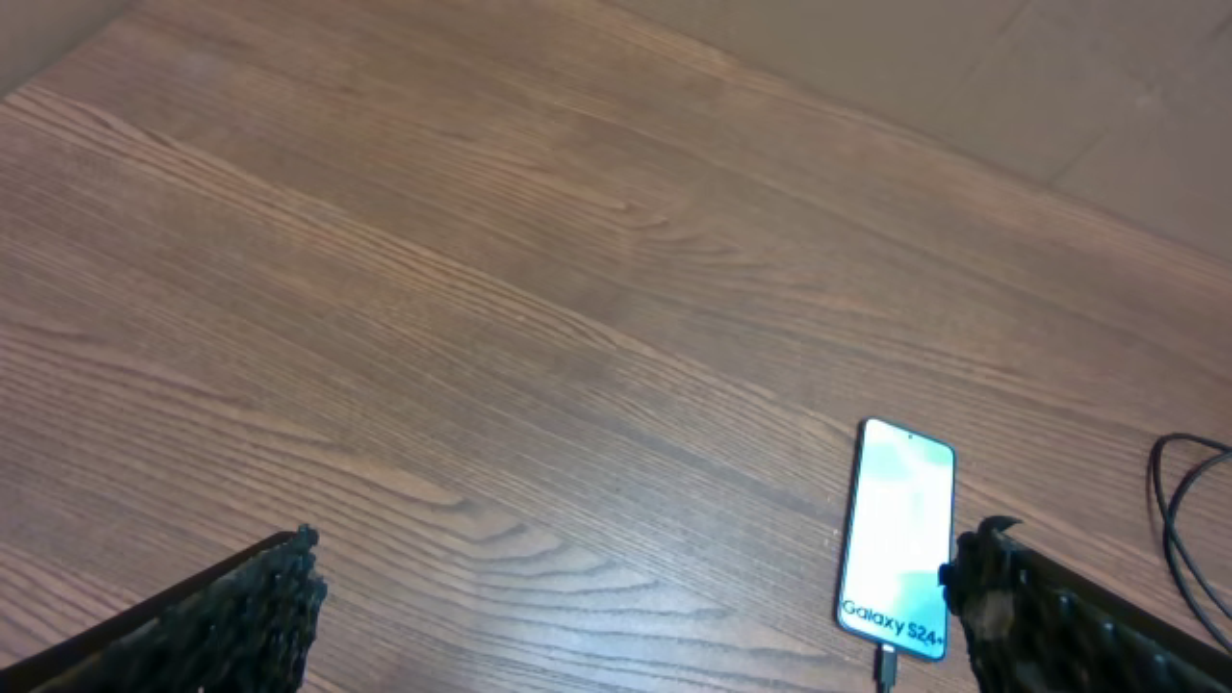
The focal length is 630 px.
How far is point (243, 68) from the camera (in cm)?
53.6
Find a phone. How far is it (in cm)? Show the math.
Location: (899, 522)
Endpoints: (891, 643), (904, 428)
Span in pixels = sqrt((904 - 891)^2 + (643 - 428)^2) = 215 px
Physical span ≈ 15.4 cm
Depth = focal length * physical span / span in pixels = 630 * 15.4 / 215 = 45.1 cm
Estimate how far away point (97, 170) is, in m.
0.46
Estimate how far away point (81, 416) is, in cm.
38.1
